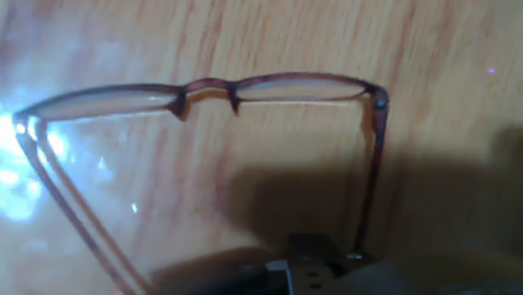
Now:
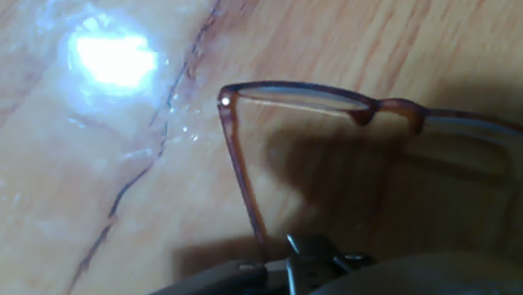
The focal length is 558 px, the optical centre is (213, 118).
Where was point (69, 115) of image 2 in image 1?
out of view
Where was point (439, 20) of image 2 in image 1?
[240, 4]
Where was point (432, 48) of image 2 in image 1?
[239, 33]
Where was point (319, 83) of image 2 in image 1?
[132, 89]
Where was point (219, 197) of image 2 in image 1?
[47, 231]
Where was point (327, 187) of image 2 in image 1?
[162, 195]
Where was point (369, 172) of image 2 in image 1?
[203, 170]
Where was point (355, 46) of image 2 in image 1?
[162, 44]
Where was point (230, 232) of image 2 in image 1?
[67, 266]
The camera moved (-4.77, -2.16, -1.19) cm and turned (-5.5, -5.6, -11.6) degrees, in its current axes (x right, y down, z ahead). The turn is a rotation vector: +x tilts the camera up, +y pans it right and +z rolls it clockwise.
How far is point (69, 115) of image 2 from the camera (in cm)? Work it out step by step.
Same point in image 1: out of view, so can't triangulate
Depth by eye ≈ 22.1 cm
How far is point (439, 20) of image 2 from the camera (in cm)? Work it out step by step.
Same point in image 1: (240, 4)
Lens distortion: small
Corrected for the turn = (240, 4) rotated by (5.5, 5.6, 11.6) degrees = (325, -41)
Disparity in x = 325 − 439 = -114 px
Pixels from centre = 325 − 213 = 112 px
Depth = (focal length × move right − pixels from centre × move ahead) / disparity = (558 × (-4.77) − 112 × (-1.19)) / (-114) = (-2661.66 − (-133.28)) / (-114) = -2528.38 / (-114) = 22.2 cm
